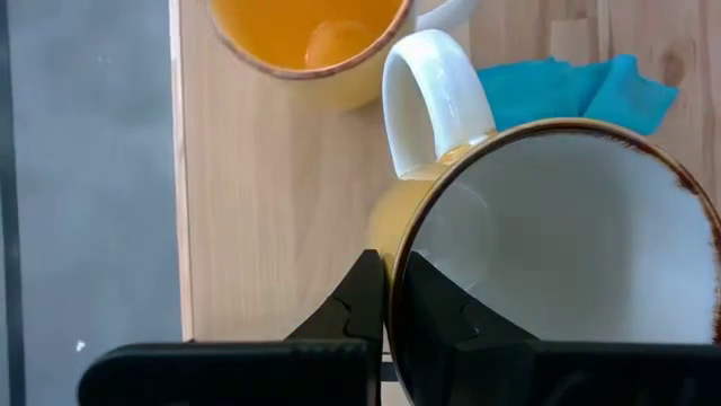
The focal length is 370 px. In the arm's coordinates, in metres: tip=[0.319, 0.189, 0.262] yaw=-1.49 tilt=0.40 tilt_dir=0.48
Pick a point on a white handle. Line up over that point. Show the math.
White handle: at (432, 84)
Going straight down, the gripper lands at: (410, 239)
Offset right in the image ≈ 0.010 m
Offset up in the image ≈ 0.053 m
Image right, in the arm's axes = (cos(yaw), sin(yaw)) = (cos(-1.49), sin(-1.49)) = (0.081, -0.997)
Image up, in the arm's axes = (-sin(yaw), cos(yaw)) = (0.997, 0.081)
Move = offset right × image right + offset up × image up = 0.010 × (0.081, -0.997) + 0.053 × (0.997, 0.081) = (0.054, -0.006) m
Target = tip + move = (0.319, 0.189) + (0.054, -0.006) = (0.373, 0.183) m
Length of the move = √(0.054² + (-0.006)²) = 0.054 m
Lined up before moving (within 0.02 m)? 0.054 ≥ 0.02, so no
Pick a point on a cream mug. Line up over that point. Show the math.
Cream mug: at (554, 213)
Going straight down, the gripper lands at: (410, 239)
Offset right in the image ≈ 0.053 m
Offset up in the image ≈ 0.017 m
Image right, in the arm's axes = (cos(yaw), sin(yaw)) = (cos(-1.49), sin(-1.49)) = (0.081, -0.997)
Image up, in the arm's axes = (-sin(yaw), cos(yaw)) = (0.997, 0.081)
Move = offset right × image right + offset up × image up = 0.053 × (0.081, -0.997) + 0.017 × (0.997, 0.081) = (0.021, -0.051) m
Target = tip + move = (0.319, 0.189) + (0.021, -0.051) = (0.340, 0.138) m
Length of the move = √(0.021² + (-0.051)²) = 0.055 m
Lined up before moving (within 0.02 m)? 0.055 ≥ 0.02, so no
